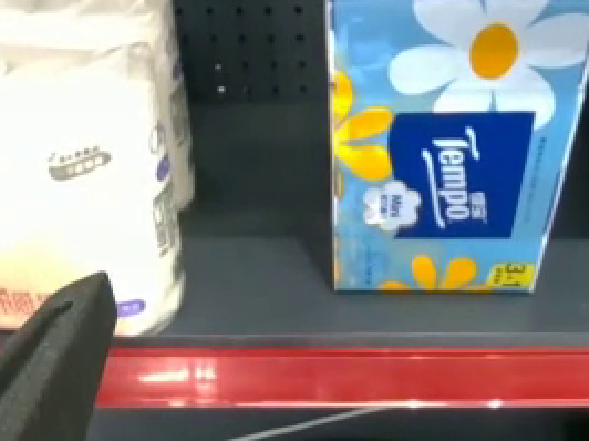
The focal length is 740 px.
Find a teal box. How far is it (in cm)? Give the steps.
Location: (463, 21)
Endpoints: (330, 115), (578, 110)
Size in the image = sqrt((578 - 330)^2 + (115 - 110)^2) = 248 px
Real size ≈ 13.1 cm
Depth = focal length * real size / size in the image = 740 * 13.1 / 248 = 39.1 cm
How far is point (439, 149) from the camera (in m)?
0.41
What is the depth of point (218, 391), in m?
0.47
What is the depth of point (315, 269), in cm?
50.4
